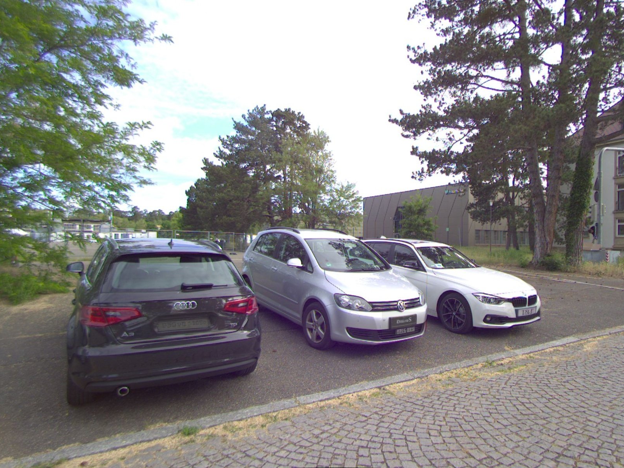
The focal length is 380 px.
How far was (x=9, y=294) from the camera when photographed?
7864 mm

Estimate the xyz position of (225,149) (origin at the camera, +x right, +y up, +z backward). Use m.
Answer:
(-11.19, 10.61, -50.83)

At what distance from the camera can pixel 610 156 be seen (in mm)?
38954

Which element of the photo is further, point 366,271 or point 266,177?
point 266,177

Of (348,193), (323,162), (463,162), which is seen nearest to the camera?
(463,162)

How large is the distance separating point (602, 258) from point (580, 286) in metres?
10.0

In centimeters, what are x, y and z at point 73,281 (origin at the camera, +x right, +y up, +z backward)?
(-599, -115, -1010)

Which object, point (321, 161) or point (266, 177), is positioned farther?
point (266, 177)

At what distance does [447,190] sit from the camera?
59.4 meters

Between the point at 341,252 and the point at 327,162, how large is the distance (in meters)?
38.7

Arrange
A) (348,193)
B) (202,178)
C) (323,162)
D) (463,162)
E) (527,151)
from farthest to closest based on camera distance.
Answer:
(202,178), (348,193), (323,162), (527,151), (463,162)

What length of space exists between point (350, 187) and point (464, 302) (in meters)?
38.7

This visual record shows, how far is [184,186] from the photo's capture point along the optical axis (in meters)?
75.1

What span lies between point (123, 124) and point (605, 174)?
155 ft

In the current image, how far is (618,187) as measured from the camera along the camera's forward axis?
4001cm

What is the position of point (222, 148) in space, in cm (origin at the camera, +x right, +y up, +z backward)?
(-1140, 1053, -5034)

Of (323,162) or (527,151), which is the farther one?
(323,162)

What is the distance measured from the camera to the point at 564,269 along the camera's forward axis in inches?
617

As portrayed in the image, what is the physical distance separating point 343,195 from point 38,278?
40.4 metres

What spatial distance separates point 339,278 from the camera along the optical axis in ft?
16.7

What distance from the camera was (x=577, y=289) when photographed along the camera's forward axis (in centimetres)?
1038

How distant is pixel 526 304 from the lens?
6080 millimetres

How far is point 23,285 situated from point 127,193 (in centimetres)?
629
